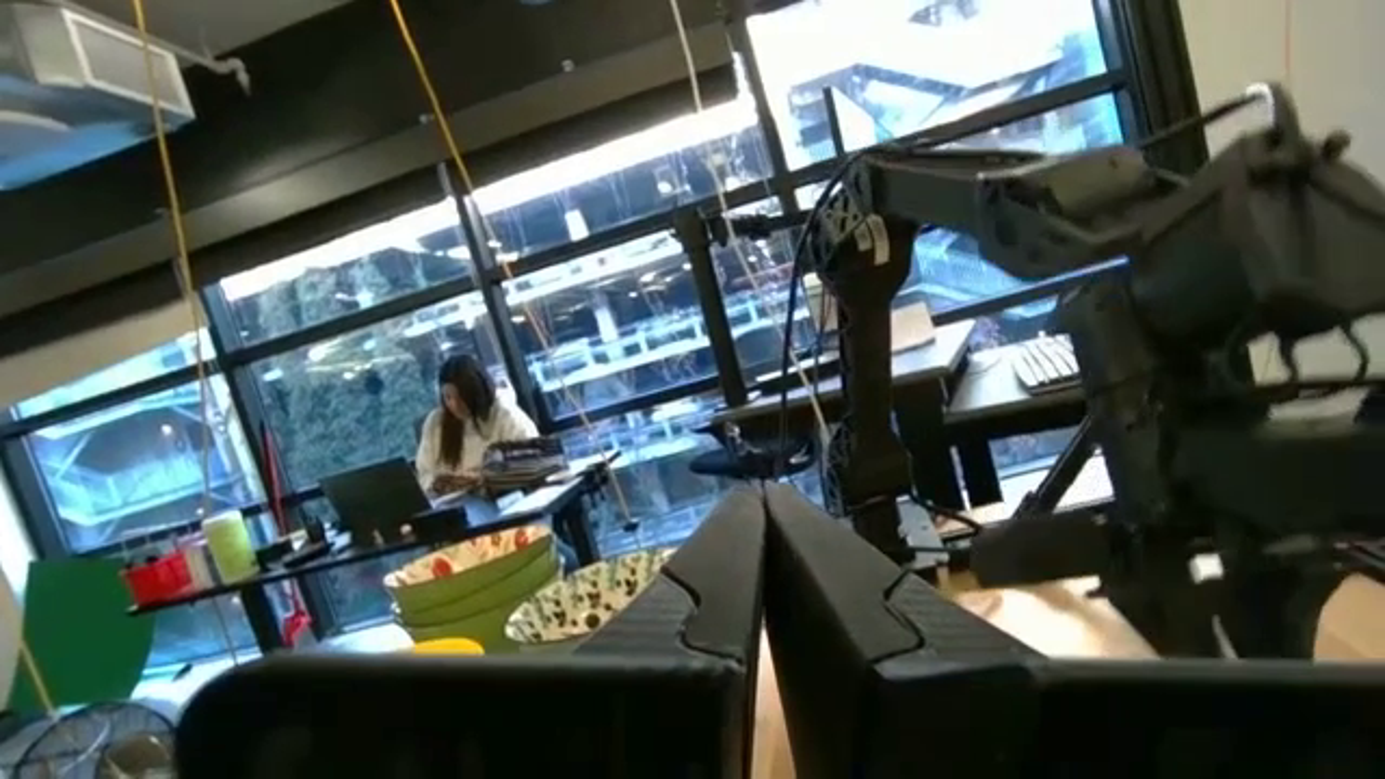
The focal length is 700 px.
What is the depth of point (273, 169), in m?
3.11
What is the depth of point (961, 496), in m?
1.21
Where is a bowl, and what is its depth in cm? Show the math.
Pixel: (459, 570)
Endpoints: (390, 594), (552, 540)
Apparent span = sqrt((552 - 390)^2 + (594 - 540)^2) = 171 px
True span ≈ 10.7 cm
Distance from the camera = focal length * true span / apparent span = 700 * 10.7 / 171 = 43.8 cm
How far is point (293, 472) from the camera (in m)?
3.49
